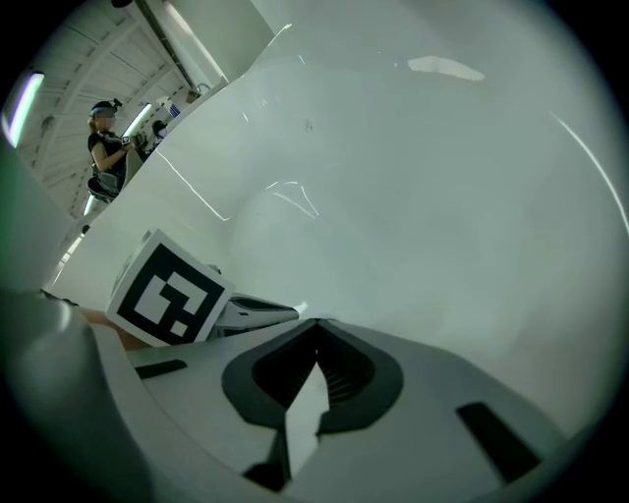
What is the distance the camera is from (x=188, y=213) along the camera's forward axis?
0.522 m

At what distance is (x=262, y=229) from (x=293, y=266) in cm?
20.6

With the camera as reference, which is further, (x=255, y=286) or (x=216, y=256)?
(x=216, y=256)

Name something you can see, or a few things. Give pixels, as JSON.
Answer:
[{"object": "person", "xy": [106, 152]}]

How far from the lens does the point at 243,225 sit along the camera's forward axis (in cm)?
55.4

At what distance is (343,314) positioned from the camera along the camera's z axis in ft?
0.883

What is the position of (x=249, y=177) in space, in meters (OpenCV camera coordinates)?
(-0.299, -0.326, 0.596)

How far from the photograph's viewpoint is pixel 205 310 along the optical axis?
7.6 centimetres

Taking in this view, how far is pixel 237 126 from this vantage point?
0.488 meters

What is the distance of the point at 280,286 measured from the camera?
1.221 feet

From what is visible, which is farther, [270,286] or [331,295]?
[270,286]

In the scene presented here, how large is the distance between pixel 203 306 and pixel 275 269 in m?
0.327

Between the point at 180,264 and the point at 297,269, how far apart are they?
0.303 metres

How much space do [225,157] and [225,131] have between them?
124 millimetres

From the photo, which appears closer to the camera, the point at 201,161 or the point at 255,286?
the point at 255,286

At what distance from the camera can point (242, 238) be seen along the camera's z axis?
525mm

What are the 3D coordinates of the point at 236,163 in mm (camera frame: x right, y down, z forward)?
(-359, -391, 571)

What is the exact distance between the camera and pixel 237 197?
1.990 feet
